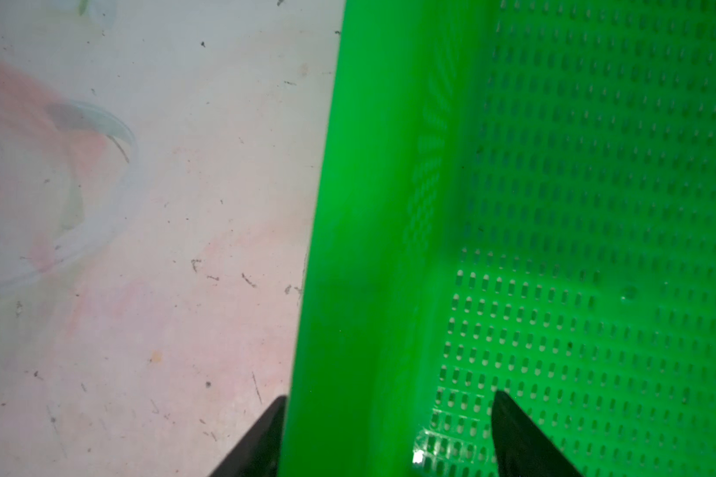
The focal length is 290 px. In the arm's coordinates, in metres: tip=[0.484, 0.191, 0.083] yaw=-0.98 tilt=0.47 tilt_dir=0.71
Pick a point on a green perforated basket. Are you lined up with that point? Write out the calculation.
Green perforated basket: at (556, 242)
Where the gripper would land: (390, 342)
Error right in the image ≈ 0.083 m
Error up in the image ≈ 0.049 m
Image right, in the arm's axes = (cos(yaw), sin(yaw)) = (cos(-0.98), sin(-0.98)) = (0.557, -0.830)
Image up, in the arm's axes = (-sin(yaw), cos(yaw)) = (0.830, 0.557)
Move = error right × image right + error up × image up = 0.083 × (0.557, -0.830) + 0.049 × (0.830, 0.557) = (0.087, -0.042) m
Goal = tip + move = (0.484, 0.191) + (0.087, -0.042) = (0.571, 0.149) m
Length of the move = √(0.087² + (-0.042)²) = 0.097 m
Lined up (within 0.02 m)? 0.097 ≥ 0.02, so no
